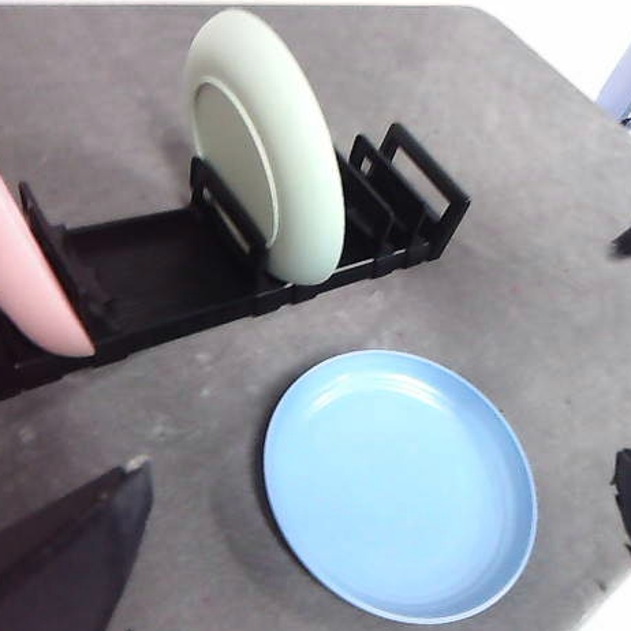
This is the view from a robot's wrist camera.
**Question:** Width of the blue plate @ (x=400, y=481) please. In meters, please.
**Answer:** 0.201m

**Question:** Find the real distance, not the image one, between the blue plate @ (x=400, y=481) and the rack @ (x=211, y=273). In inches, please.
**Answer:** 8.9in

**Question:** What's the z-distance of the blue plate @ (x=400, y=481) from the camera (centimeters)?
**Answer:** 45.2cm

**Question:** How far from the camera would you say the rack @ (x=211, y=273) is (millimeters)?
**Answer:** 509mm

